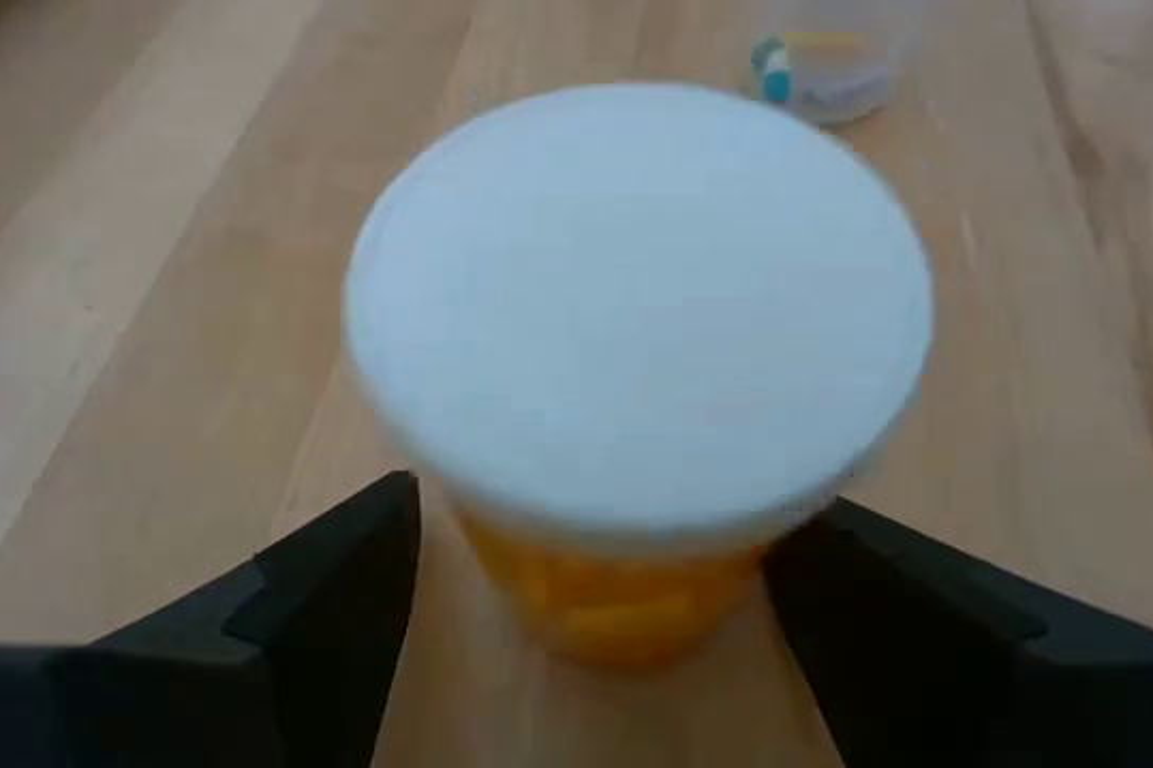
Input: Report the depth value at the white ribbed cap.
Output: Around 4.9 cm.
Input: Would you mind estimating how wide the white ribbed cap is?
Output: 4.1 cm wide.
